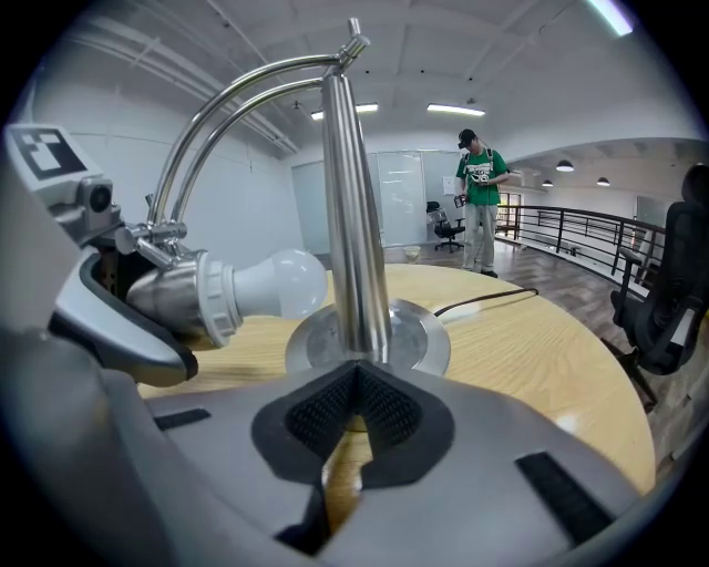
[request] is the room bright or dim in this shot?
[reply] bright, evenly lit
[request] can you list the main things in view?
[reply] metal lamp, white bulb, round table, gripper, person, office chairs, railing
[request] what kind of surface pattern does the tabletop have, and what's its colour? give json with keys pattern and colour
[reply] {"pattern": "wood grain", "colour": "light tan"}
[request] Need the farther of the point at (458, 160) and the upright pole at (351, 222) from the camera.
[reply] The point at (458, 160) is farther.
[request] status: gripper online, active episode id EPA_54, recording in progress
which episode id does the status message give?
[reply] the active episode id is EPA_54.
